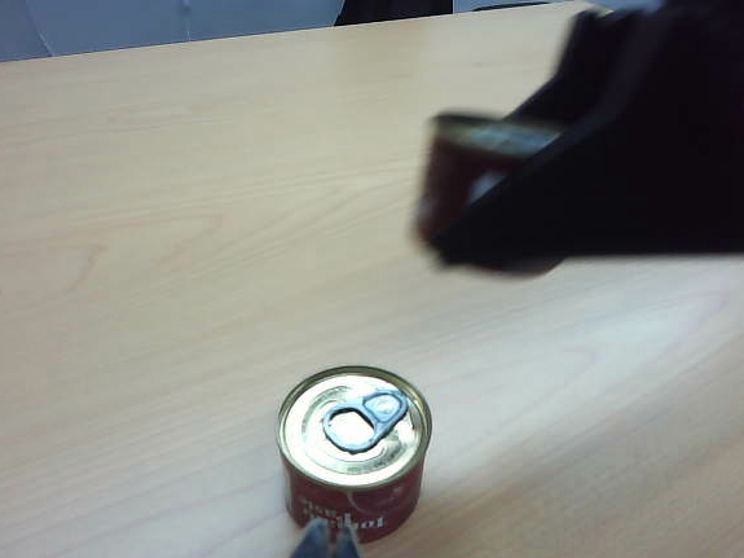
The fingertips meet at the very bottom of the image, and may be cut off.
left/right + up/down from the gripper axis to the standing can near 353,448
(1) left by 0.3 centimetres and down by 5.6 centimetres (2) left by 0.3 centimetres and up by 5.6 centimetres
1
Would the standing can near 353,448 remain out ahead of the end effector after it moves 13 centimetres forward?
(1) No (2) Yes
1
